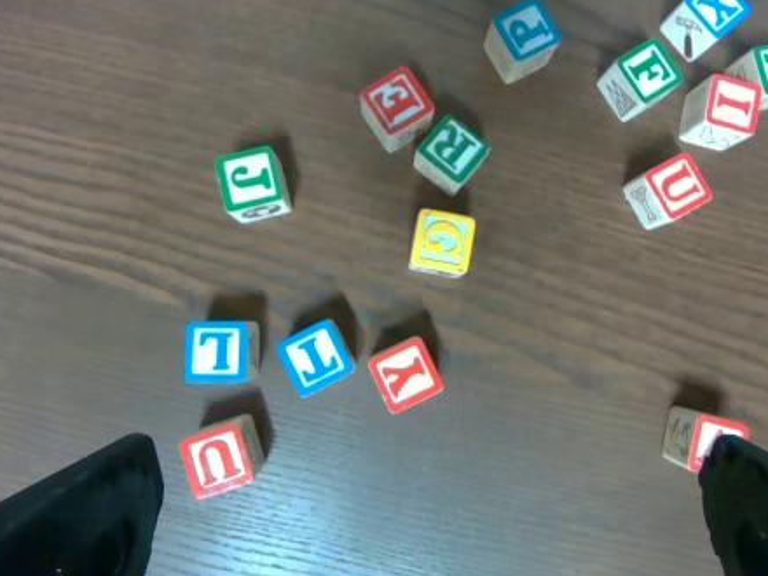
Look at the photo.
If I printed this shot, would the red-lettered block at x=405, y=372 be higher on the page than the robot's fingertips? Yes
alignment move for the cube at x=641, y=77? Right by 11.8 centimeters, then up by 3.0 centimeters
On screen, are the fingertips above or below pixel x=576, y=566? Above
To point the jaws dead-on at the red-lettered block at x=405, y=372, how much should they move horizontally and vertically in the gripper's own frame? Left by 1.0 centimeters, then down by 10.1 centimeters
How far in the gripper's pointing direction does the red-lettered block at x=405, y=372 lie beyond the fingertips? 16.3 centimeters
